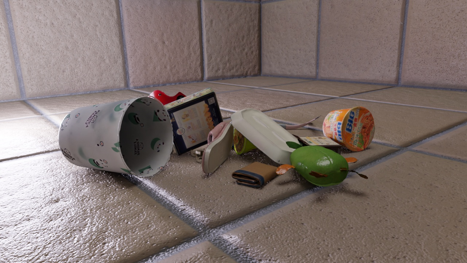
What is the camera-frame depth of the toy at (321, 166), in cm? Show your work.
Opposite edges: (289, 156), (367, 178)
Real size parallel to the image plane ≈ 20.9 cm
Size in the image = √((367 - 289)² + (178 - 156)²) = 81 px
Focal length ≈ 330 px
Distance = focal length · real size / size in the image = 330 · 20.9 / 81 = 85.1 cm
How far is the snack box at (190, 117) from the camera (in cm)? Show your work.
Opposite edges: (172, 134), (221, 114)
Real size parallel to the image plane ≈ 17.1 cm
Size in the image = √((221 - 172)² + (134 - 114)²) = 53 px
Distance = focal length · real size / size in the image = 330 · 17.1 / 53 = 106.5 cm
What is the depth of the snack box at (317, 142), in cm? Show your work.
Opposite edges: (293, 135), (341, 145)
Real size parallel to the image plane ≈ 16.0 cm
Size in the image = √((341 - 293)² + (145 - 135)²) = 49 px
Distance = focal length · real size / size in the image = 330 · 16.0 / 49 = 107.8 cm
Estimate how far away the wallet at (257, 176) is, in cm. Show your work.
Opposite edges: (238, 184), (275, 166)
Real size parallel to the image plane ≈ 11.1 cm
Size in the image = √((275 - 238)² + (184 - 166)²) = 41 px
Distance = focal length · real size / size in the image = 330 · 11.1 / 41 = 89.3 cm
